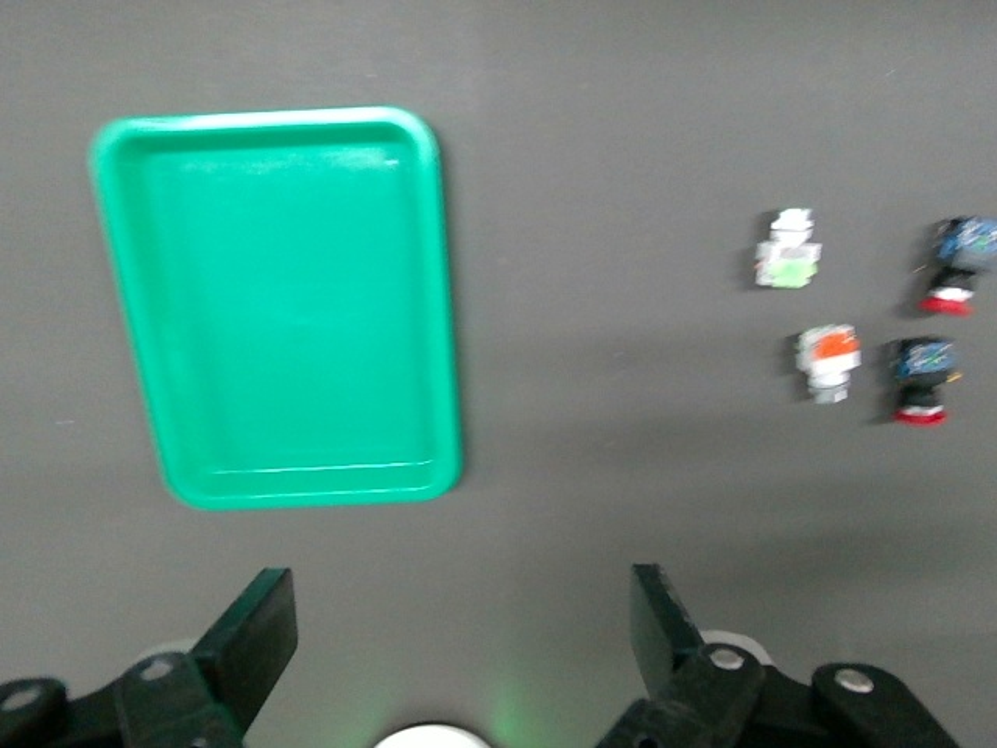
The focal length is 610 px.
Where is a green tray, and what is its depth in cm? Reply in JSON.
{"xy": [444, 312], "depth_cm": 49.7}
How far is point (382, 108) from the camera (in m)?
0.460
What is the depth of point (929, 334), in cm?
54.0
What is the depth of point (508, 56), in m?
0.470
